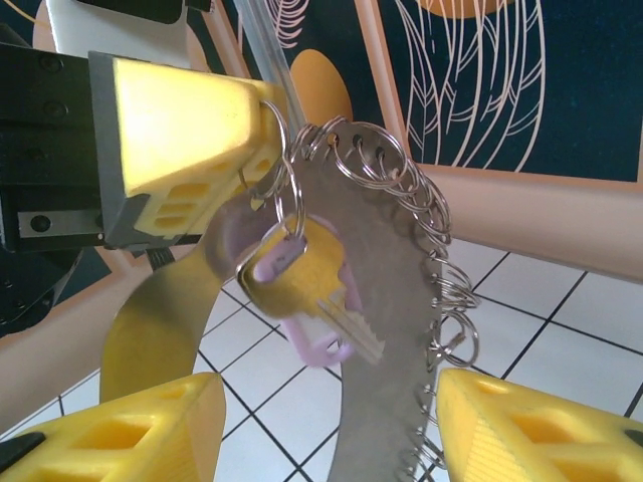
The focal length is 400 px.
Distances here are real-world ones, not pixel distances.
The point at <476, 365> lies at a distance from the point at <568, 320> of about 116 millimeters.
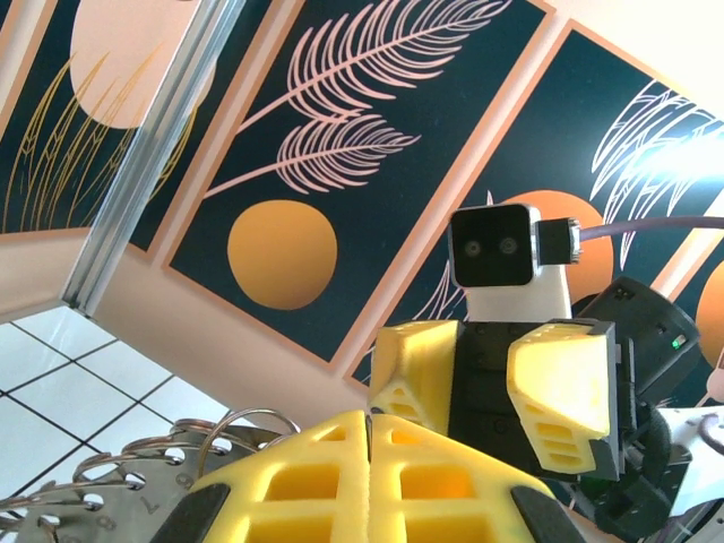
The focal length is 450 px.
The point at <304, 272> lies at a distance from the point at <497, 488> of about 660 millimeters.
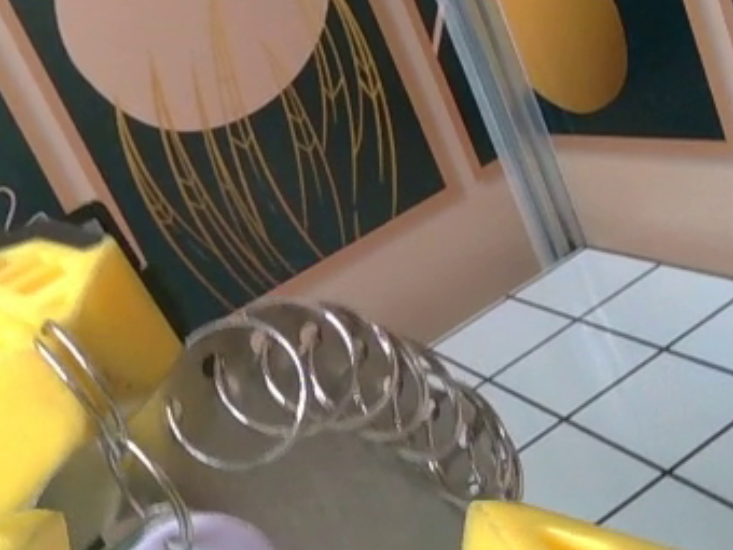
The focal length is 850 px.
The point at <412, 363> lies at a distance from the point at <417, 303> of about 752 millimeters.
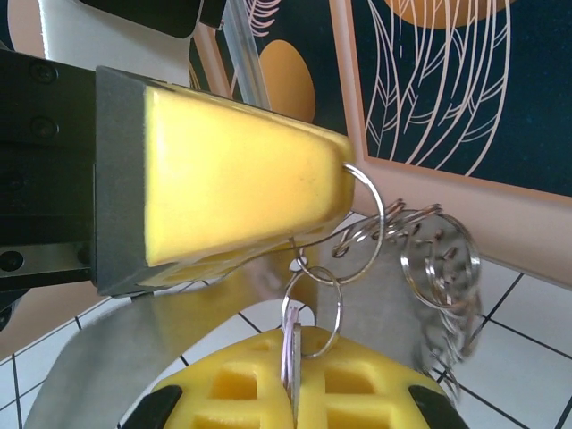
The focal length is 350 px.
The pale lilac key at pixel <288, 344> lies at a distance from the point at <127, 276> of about 38 millimeters.
